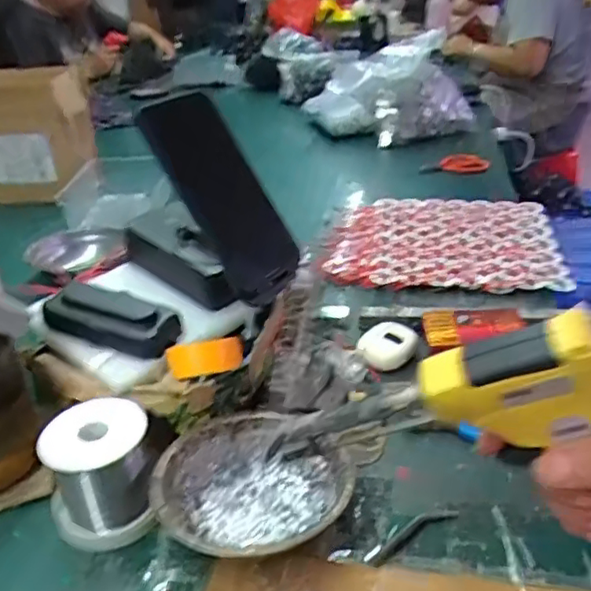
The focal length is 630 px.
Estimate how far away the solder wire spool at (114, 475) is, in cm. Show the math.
Edge pixels: (107, 396), (107, 551)
Real size: about 10.5 cm
Size in the image = 551 - 396 = 155 px
Distance = focal length * real size / size in the image = 630 * 10.5 / 155 = 42.7 cm
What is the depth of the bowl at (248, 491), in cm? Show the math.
Edge pixels: (150, 483), (354, 483)
Real size: about 13.5 cm
Size in the image = 354 - 150 = 204 px
Distance = focal length * real size / size in the image = 630 * 13.5 / 204 = 41.7 cm
